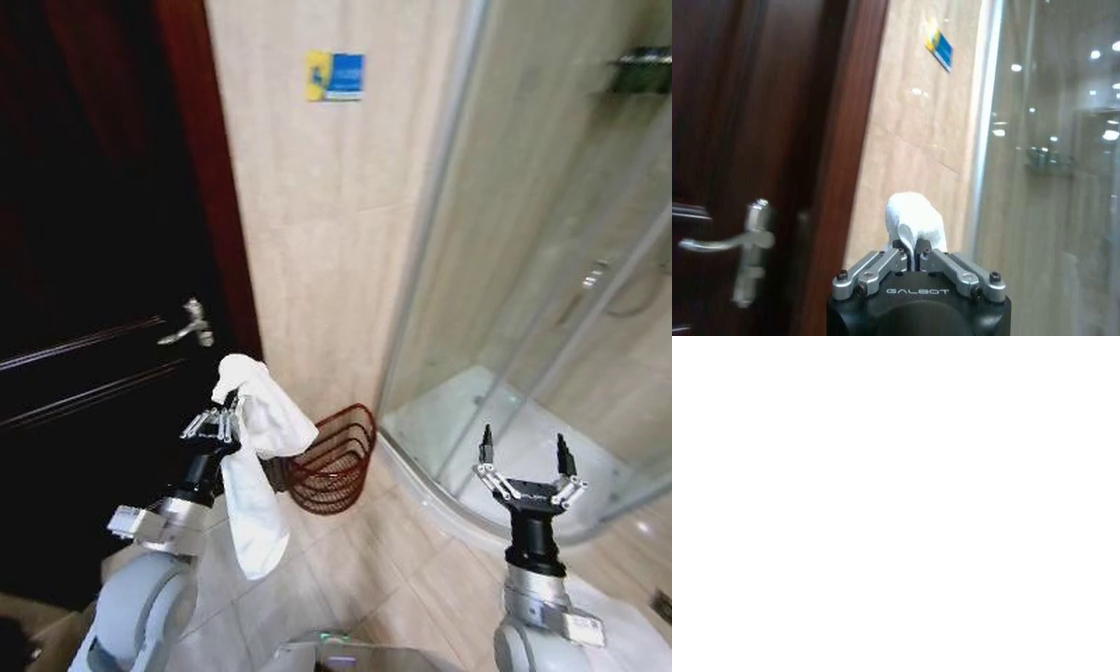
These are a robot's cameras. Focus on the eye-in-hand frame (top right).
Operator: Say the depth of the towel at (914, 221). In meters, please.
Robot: Approximately 0.194 m.
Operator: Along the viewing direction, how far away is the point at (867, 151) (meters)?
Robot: That's 0.491 m.
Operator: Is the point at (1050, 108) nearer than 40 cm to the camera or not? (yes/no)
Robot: No.
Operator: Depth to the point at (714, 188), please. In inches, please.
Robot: Around 15.2 in.
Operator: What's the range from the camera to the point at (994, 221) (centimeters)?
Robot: Close to 79.7 cm.
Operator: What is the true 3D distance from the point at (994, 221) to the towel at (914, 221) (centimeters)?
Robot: It comes to 69.2 cm.
